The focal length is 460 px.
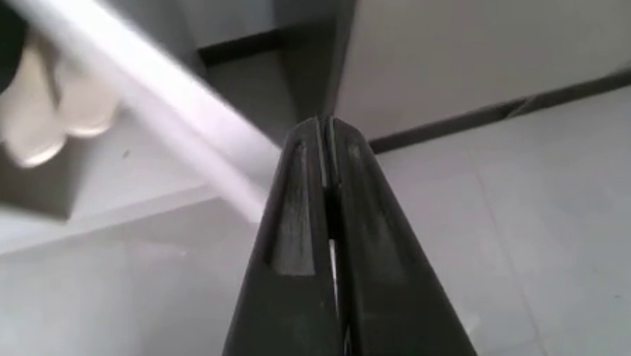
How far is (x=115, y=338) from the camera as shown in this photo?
943mm

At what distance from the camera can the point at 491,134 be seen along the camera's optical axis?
1.044 meters

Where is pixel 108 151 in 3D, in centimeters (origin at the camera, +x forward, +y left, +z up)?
(83.9, 38.1, 5.0)

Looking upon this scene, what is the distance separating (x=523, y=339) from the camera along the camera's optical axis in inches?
38.29

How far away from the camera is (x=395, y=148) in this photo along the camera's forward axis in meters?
1.011

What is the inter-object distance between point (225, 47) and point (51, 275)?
0.607m

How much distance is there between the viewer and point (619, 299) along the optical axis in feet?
3.276

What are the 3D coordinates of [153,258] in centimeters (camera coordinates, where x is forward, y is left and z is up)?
(97.1, 34.0, -16.7)

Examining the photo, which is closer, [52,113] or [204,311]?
[52,113]

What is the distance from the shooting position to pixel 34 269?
0.953 metres

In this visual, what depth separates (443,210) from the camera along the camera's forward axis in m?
1.011

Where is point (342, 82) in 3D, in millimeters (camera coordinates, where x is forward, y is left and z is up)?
(528, -30, 110)

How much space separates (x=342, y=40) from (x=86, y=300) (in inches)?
31.94

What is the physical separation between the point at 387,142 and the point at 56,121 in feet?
1.976

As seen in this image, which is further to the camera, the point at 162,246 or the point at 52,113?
the point at 162,246

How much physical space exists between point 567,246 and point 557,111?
296 mm

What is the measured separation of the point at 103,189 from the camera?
0.830m

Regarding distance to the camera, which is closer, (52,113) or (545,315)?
(52,113)

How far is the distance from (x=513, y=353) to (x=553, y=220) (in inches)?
11.33

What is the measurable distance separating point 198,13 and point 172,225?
439mm

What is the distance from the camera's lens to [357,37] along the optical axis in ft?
1.398
